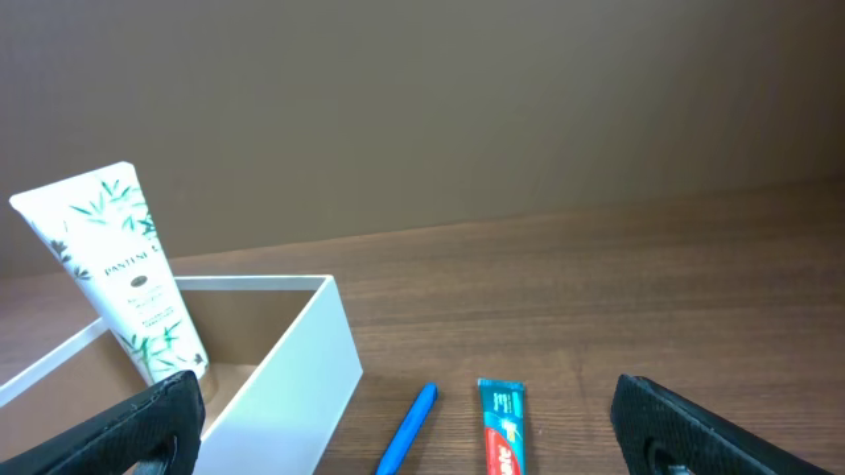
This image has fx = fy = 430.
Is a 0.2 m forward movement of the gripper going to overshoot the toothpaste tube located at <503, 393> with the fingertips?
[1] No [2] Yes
2
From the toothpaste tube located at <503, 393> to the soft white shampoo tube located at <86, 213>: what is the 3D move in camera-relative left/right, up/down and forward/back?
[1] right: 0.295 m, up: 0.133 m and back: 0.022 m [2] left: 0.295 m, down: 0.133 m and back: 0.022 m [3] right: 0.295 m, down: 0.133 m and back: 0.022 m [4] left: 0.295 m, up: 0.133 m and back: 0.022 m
4
